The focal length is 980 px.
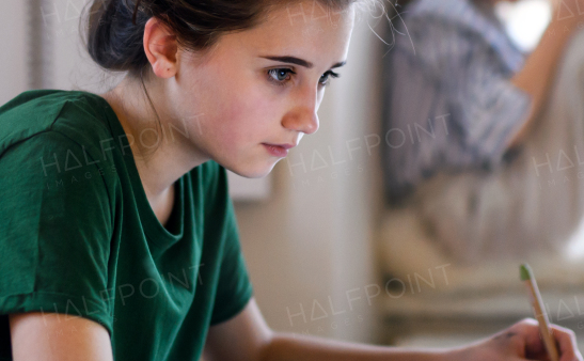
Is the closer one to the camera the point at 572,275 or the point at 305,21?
the point at 305,21

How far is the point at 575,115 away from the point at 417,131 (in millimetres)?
300

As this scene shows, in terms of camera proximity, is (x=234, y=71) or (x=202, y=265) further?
(x=202, y=265)

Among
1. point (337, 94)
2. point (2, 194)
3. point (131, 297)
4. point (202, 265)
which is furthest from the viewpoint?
point (337, 94)

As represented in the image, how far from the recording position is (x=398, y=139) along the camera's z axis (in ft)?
6.40

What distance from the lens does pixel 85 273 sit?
0.85m

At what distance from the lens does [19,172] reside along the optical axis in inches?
34.6

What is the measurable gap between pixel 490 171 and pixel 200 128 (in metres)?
1.00

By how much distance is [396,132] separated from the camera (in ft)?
6.39

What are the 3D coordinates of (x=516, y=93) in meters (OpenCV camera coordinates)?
(0.43, -0.17, 1.89)

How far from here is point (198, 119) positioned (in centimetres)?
103

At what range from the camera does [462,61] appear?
6.23ft

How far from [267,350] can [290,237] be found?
1.73ft

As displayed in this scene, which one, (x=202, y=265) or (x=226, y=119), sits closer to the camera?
(x=226, y=119)

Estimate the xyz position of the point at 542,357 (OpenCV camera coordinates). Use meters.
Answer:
(0.30, 0.21, 1.20)

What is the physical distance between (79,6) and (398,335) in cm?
92

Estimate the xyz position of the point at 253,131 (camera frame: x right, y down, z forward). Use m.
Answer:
(-0.04, -0.05, 1.01)

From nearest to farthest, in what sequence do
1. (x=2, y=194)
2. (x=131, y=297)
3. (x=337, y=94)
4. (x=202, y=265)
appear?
(x=2, y=194)
(x=131, y=297)
(x=202, y=265)
(x=337, y=94)

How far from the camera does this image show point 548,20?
1.90 m

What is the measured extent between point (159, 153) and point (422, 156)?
3.12ft

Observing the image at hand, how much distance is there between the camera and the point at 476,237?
1.93m

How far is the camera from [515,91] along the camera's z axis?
1.89 metres

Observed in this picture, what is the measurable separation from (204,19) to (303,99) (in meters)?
0.13
